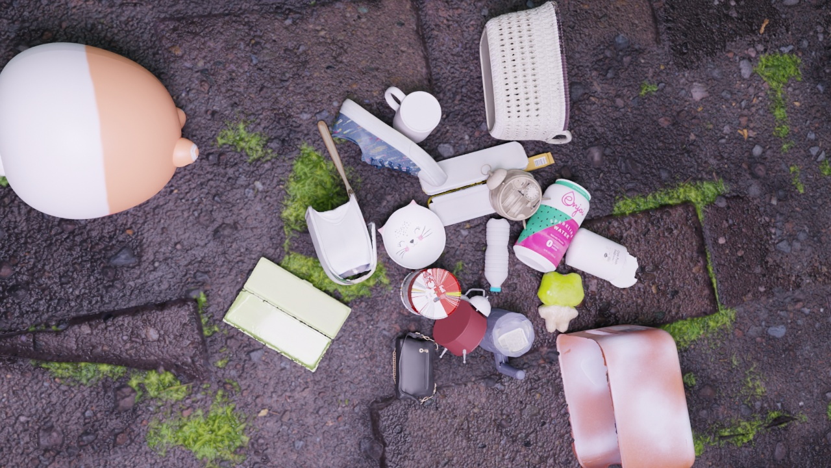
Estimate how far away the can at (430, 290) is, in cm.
106.1
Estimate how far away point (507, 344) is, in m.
1.04
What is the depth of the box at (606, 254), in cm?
115.0
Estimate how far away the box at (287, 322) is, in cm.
105.7
